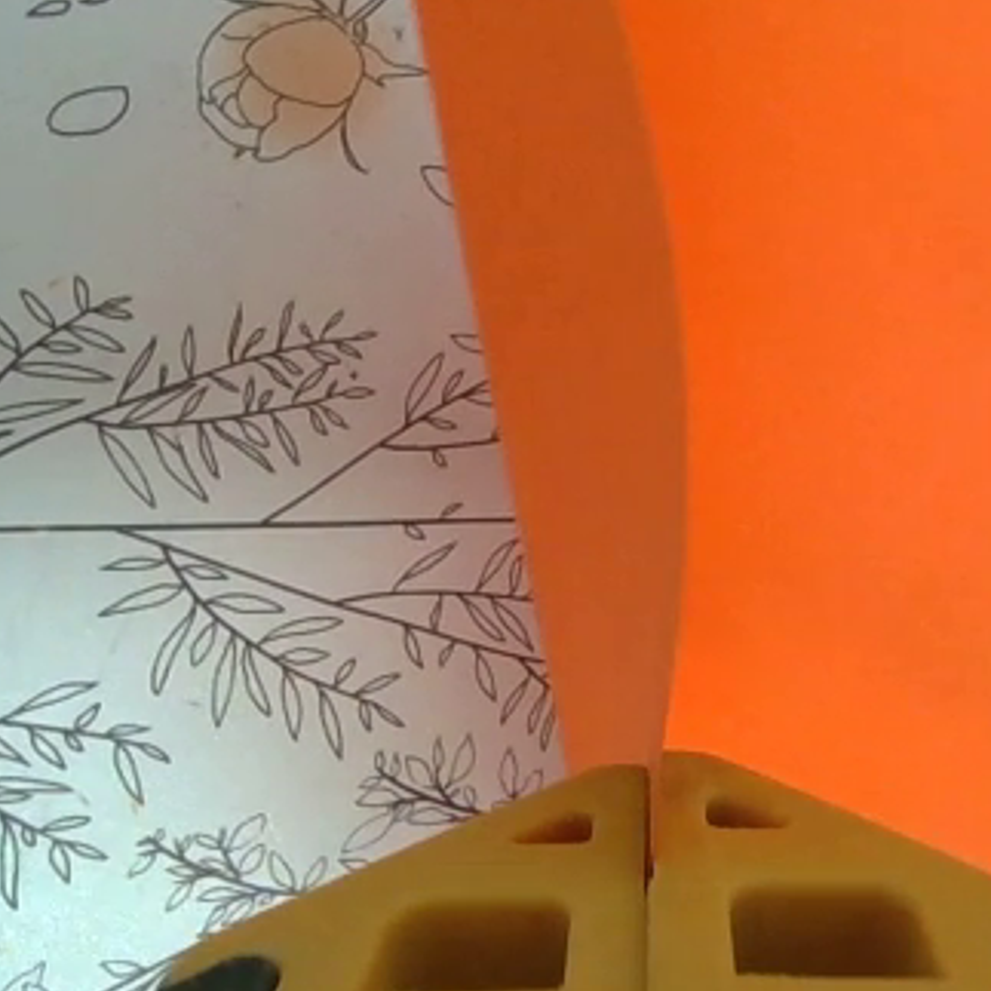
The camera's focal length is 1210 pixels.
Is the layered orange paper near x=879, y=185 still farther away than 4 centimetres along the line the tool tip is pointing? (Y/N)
N
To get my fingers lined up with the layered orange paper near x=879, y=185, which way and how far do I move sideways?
Right 2 centimetres
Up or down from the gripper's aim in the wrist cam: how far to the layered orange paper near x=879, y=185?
Up 4 centimetres
